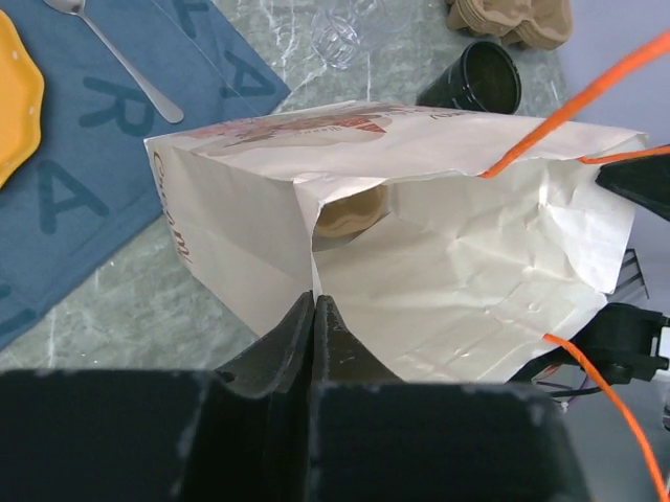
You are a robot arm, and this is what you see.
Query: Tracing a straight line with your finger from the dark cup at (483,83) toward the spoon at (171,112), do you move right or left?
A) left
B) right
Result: A)
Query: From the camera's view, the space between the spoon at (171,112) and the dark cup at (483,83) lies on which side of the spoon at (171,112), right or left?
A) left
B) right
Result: B)
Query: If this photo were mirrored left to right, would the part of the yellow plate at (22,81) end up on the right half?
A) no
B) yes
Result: B)
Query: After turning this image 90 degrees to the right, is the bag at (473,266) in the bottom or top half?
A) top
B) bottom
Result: B)
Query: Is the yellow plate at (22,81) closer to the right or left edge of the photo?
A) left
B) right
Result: A)
